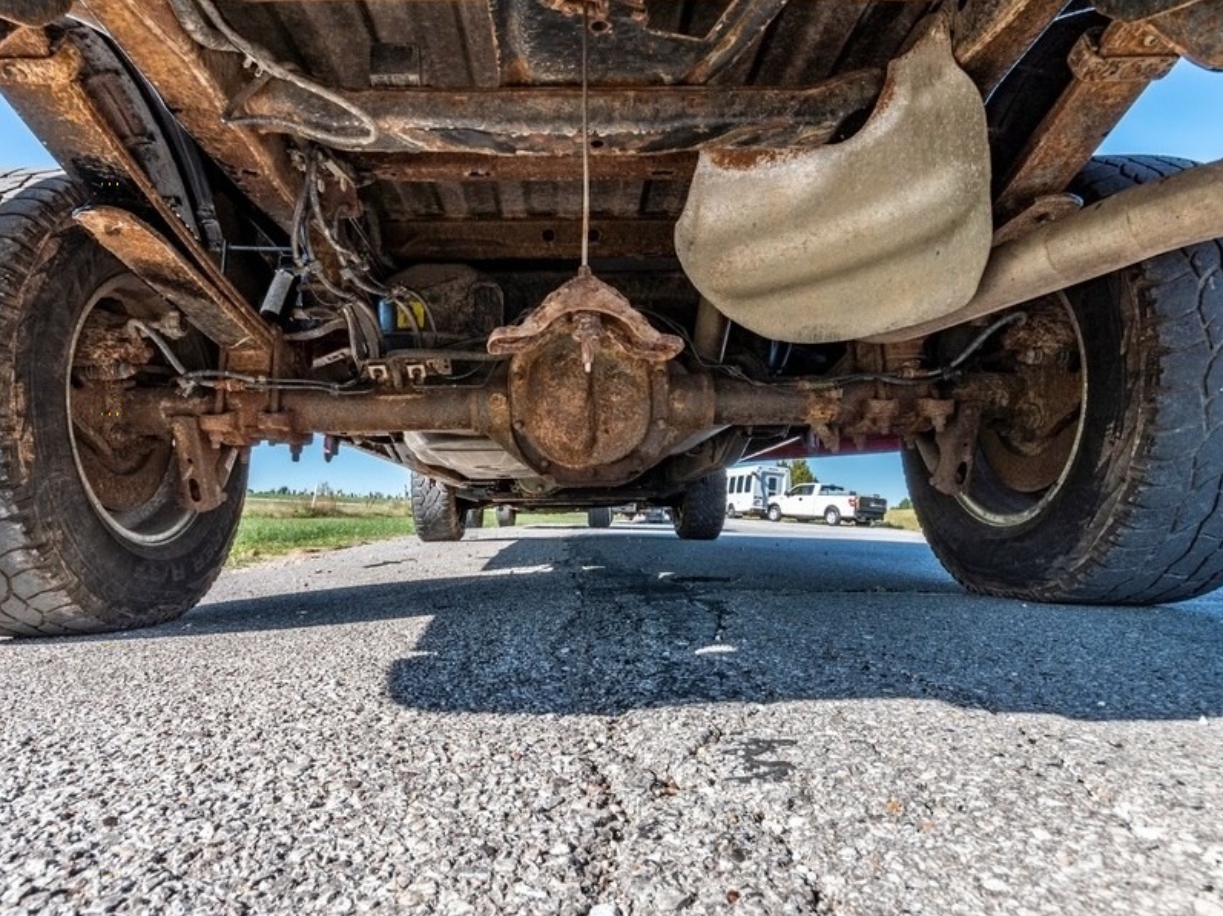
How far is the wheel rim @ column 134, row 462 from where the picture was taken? It's about 1.50 m away.
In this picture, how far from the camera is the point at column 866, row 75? 1.03 m or so.
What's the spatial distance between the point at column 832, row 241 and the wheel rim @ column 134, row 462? 1.25 m or so.
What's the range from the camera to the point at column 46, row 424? Its depth is about 1.21 m.
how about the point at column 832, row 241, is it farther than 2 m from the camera no
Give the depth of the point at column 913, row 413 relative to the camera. It's about 1.50 m away.
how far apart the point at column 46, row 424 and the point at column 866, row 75 Close to 1.23 m.
